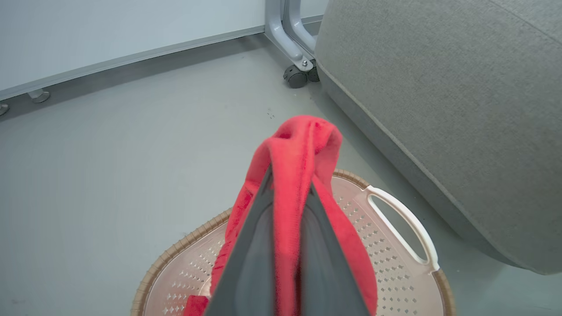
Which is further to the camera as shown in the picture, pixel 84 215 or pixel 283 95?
pixel 283 95

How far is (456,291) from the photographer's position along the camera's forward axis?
0.362 m

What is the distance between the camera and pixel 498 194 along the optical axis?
0.263 m

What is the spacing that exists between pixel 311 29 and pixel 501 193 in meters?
0.616

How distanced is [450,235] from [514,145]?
0.262m

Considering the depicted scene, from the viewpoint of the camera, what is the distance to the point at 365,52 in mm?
359

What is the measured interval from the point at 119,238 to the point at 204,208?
147mm

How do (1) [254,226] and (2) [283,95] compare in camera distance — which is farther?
(2) [283,95]

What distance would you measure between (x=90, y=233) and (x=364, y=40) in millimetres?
568

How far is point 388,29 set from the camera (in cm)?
31.4

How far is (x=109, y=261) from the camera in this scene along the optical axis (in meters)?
0.335

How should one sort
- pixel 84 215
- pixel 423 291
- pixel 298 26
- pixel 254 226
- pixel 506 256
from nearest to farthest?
pixel 254 226, pixel 423 291, pixel 506 256, pixel 84 215, pixel 298 26

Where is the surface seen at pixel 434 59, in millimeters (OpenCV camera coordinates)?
(199, -118, 275)

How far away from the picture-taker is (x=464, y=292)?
36.2 centimetres

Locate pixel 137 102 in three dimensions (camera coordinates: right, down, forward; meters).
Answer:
(-0.350, -0.115, 0.512)

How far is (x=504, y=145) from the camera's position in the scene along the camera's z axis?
24.1cm

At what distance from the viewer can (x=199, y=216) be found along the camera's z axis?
388 mm
